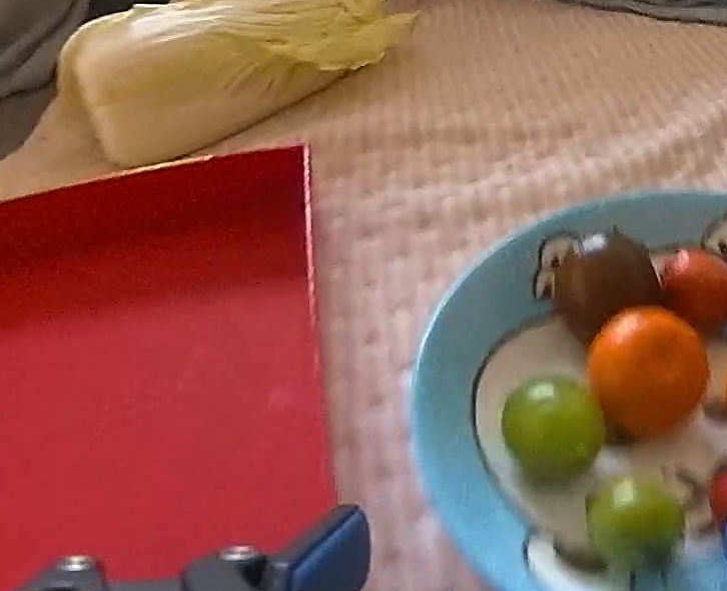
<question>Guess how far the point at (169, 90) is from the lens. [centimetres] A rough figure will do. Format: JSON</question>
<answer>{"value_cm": 37}</answer>
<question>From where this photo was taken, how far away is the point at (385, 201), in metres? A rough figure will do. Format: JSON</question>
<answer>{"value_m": 0.33}</answer>
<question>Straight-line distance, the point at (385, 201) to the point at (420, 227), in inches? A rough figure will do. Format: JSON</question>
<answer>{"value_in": 1}</answer>
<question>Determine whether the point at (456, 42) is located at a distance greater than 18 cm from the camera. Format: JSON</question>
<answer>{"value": true}</answer>
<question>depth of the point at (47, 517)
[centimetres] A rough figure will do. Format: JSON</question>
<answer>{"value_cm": 24}</answer>
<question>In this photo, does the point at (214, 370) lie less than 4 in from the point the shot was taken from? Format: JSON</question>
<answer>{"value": false}</answer>
